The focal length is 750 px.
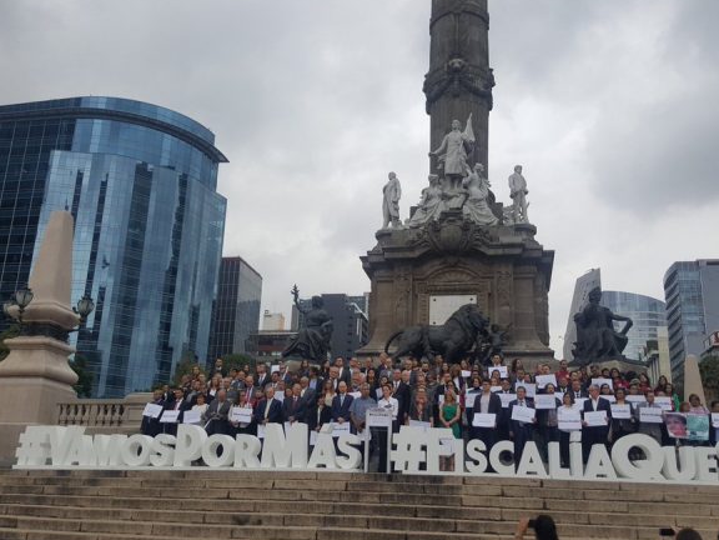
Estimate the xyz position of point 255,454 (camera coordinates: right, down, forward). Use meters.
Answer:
(-1.73, 3.06, 12.59)

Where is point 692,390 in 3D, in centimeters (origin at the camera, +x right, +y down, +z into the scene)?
(1047, 379, 2324)

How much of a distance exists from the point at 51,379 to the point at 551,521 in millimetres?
16605

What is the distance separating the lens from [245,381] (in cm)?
1592

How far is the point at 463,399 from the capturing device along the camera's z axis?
1399 centimetres

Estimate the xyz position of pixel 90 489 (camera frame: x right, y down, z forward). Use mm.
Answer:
(-4314, 3520, 12265)

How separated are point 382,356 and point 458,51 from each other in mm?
18227

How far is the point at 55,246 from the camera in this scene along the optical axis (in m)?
20.4

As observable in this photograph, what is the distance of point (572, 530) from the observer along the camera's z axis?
9580mm

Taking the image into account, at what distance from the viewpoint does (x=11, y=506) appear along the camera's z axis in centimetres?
1170

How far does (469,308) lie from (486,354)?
1.36 m

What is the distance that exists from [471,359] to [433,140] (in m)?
12.5

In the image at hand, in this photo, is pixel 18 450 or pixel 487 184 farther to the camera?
pixel 487 184

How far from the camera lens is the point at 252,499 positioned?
36.9 feet

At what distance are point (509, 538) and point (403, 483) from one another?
2.30m

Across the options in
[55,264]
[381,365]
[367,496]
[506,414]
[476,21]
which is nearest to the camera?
[367,496]

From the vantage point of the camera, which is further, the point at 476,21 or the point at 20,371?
the point at 476,21

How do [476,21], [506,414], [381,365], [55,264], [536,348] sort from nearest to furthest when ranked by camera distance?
1. [506,414]
2. [381,365]
3. [55,264]
4. [536,348]
5. [476,21]

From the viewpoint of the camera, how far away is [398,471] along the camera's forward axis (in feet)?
38.9

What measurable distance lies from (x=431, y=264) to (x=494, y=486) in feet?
49.5

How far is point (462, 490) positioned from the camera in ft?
36.1

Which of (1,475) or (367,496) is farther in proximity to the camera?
(1,475)

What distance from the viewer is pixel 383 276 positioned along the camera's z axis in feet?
86.4
